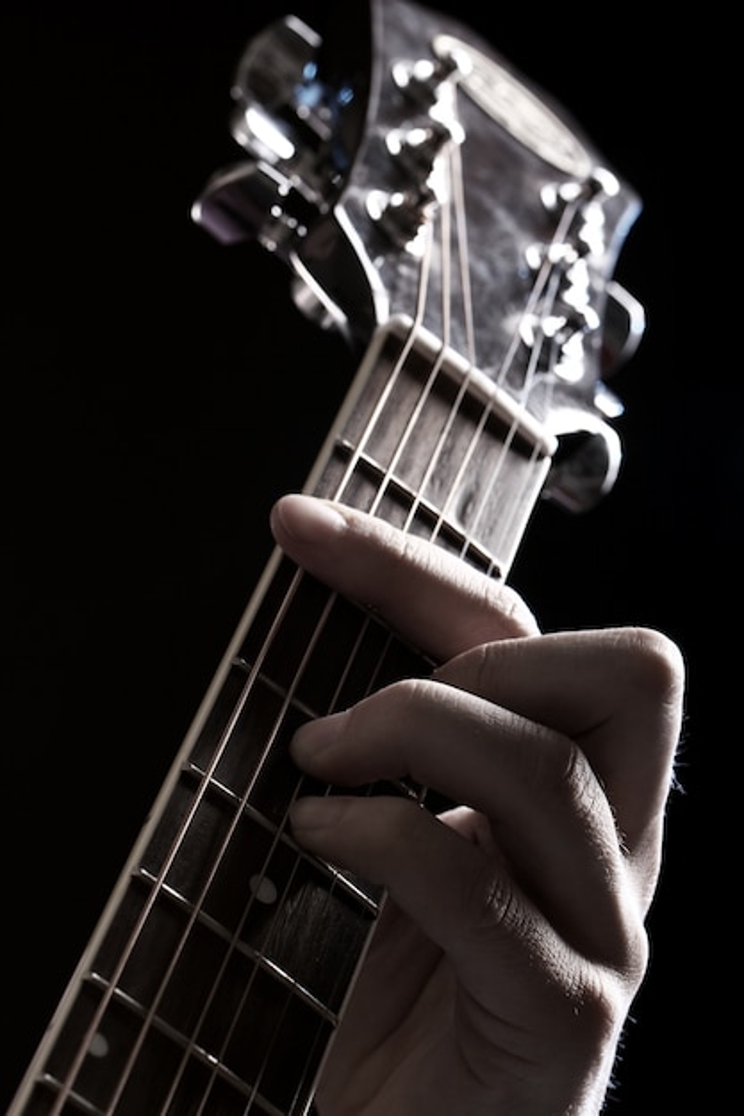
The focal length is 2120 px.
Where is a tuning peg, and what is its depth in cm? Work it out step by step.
Pixel: (254, 207)
Edge pixels: (197, 200), (311, 214)
Size in the image = √((311 - 197)² + (214 - 200)²) = 115 px
Real size ≈ 2.4 cm
Depth = focal length × real size / size in the image = 2120 × 2.4 / 115 = 44.2 cm
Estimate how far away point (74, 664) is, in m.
0.554
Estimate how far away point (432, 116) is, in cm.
46.1
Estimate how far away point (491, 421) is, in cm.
43.6
